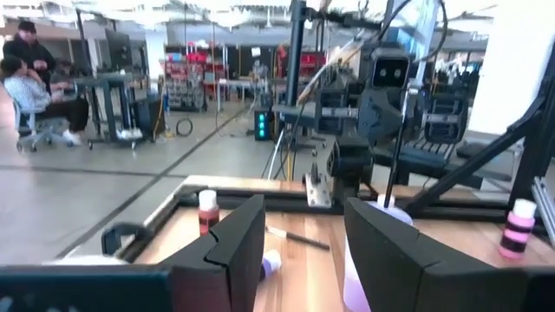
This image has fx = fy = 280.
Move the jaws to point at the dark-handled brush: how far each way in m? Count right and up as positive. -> (-0.011, -0.256)
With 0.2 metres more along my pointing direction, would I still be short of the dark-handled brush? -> yes
